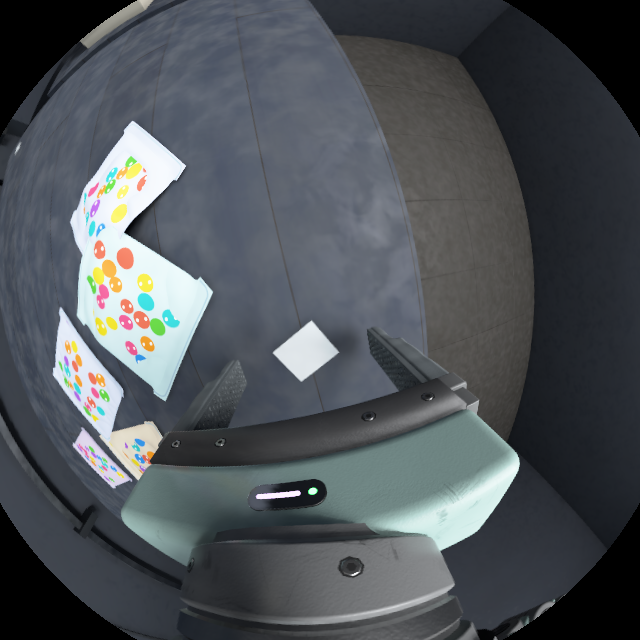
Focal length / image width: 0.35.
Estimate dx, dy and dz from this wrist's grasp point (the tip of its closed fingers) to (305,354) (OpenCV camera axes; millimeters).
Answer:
(-1, 1, 24)

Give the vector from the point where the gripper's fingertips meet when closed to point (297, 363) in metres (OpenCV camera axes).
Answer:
(-0.009, 0.010, 0.025)

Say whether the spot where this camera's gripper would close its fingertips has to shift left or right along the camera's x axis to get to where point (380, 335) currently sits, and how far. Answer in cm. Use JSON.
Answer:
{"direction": "right", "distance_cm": 5.7}

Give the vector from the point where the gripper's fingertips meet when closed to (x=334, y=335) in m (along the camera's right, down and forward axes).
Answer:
(0.026, -0.017, 0.025)

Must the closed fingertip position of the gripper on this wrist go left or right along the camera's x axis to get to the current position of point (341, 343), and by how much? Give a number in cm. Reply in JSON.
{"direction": "right", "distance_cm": 3.3}

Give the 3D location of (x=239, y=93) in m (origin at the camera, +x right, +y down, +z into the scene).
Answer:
(-0.087, -0.245, 0.138)

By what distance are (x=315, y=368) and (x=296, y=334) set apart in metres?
0.039

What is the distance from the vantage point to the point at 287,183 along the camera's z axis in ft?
0.564

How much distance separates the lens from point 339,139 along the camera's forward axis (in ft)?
0.538

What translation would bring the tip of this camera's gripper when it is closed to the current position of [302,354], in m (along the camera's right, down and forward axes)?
(-0.004, 0.001, 0.024)

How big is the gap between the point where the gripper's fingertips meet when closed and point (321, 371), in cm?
4.1

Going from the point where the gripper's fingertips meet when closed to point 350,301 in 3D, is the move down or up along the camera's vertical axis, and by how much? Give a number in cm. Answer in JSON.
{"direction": "up", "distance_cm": 4.9}

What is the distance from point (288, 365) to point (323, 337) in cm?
4.3

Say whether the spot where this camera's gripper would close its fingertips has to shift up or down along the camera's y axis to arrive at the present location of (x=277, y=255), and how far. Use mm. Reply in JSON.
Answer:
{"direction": "up", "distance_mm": 88}

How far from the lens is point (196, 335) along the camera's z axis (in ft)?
0.644

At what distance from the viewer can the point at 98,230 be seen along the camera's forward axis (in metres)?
0.140

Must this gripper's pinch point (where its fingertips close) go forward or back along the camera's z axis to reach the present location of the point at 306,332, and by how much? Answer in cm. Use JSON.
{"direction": "forward", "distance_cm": 1.9}

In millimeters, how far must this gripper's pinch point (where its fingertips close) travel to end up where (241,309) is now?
73

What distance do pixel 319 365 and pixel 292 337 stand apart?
38 millimetres

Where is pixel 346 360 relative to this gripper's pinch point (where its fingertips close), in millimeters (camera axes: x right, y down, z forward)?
(39, 8, 32)
